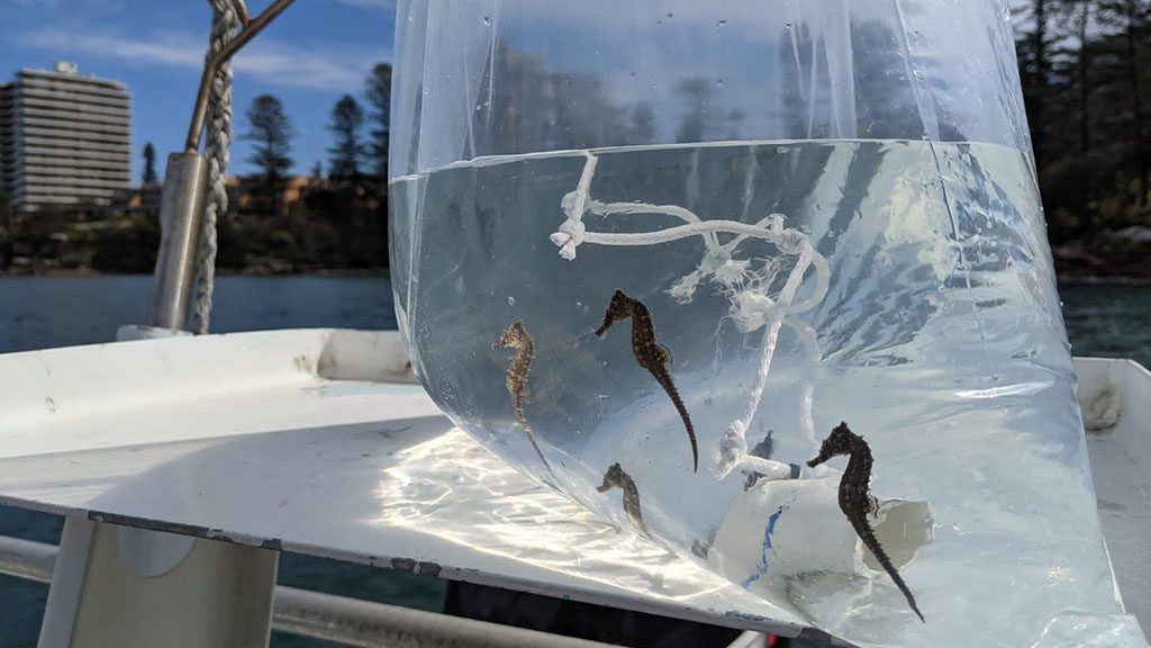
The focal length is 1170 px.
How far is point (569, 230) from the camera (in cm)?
48.6
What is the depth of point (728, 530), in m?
0.463
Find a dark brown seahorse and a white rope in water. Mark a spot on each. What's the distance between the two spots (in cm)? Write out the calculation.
Dark brown seahorse: pixel (860, 495), depth ≈ 43.5 cm
White rope in water: pixel (732, 282), depth ≈ 46.3 cm
Difference in the image plane ≈ 9.1 cm
Depth difference = 46.3 - 43.5 = 2.8 cm
Distance = √(difference in the image plane² + depth difference²) = √(9.1² + 2.8²) = 9.5 cm
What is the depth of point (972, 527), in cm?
43.5
